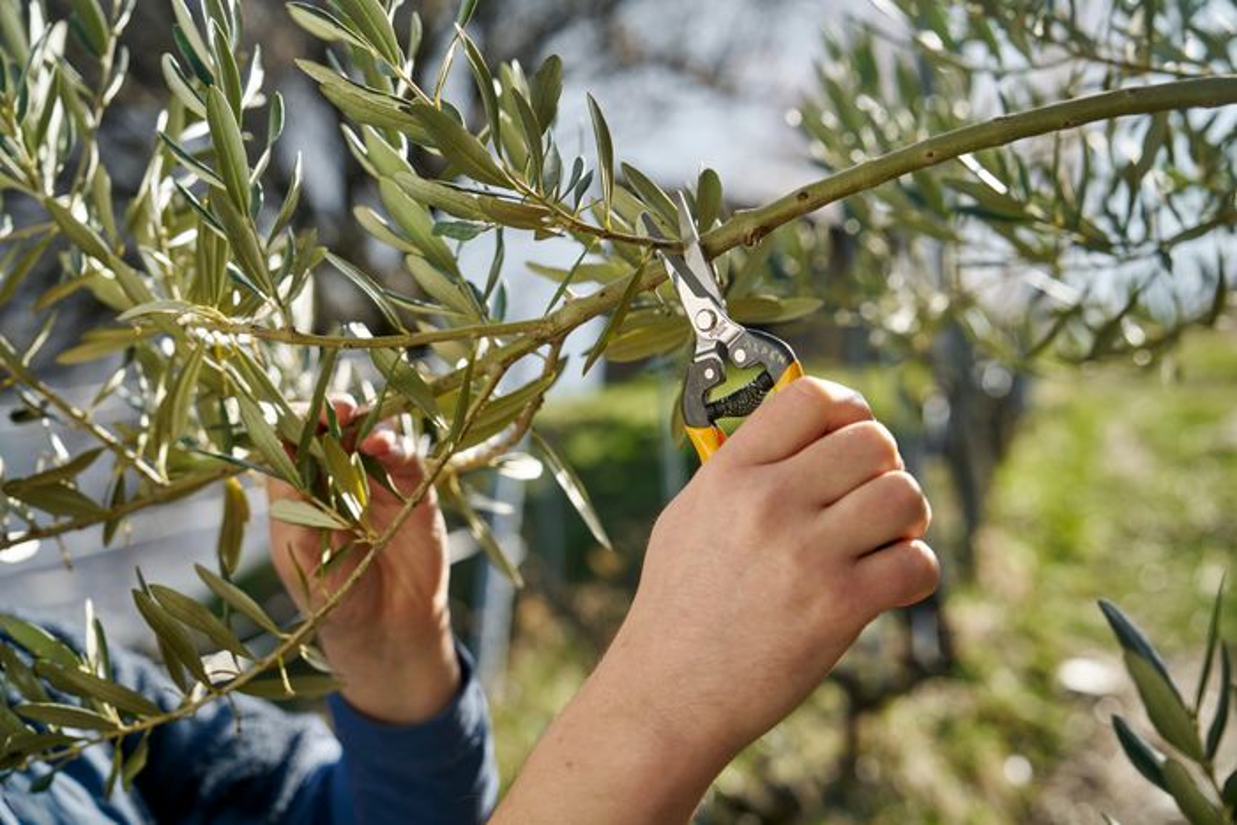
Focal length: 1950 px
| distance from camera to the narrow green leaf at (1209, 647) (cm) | 70.0 |
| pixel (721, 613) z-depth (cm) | 63.4 |
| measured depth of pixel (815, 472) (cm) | 63.0 |
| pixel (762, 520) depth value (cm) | 63.0 |
